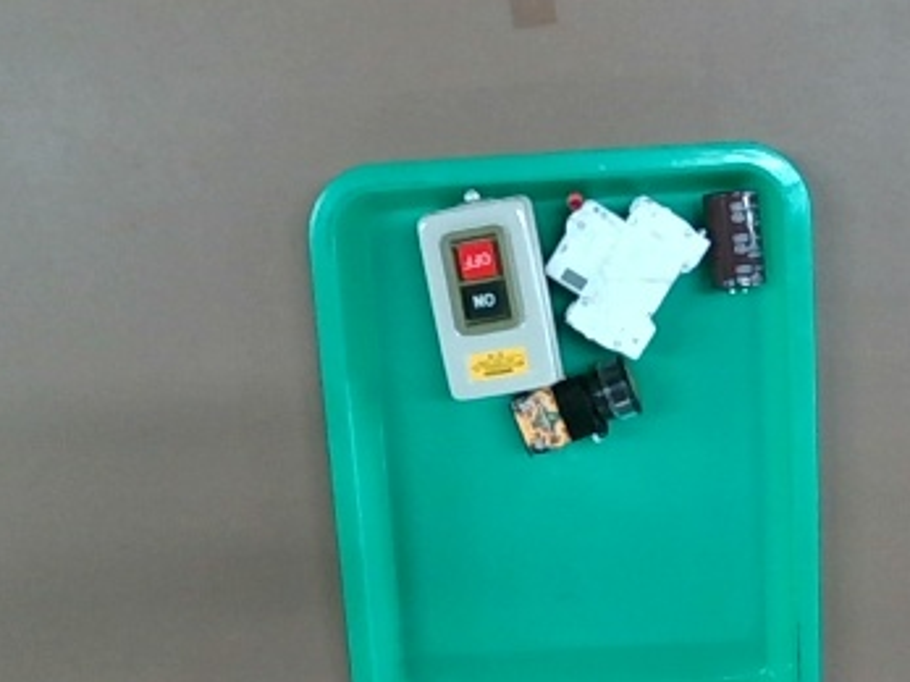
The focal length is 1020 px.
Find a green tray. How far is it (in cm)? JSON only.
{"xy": [617, 591], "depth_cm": 59.3}
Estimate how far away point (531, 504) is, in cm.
58.5
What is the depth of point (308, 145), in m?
0.554
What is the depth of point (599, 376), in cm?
54.6
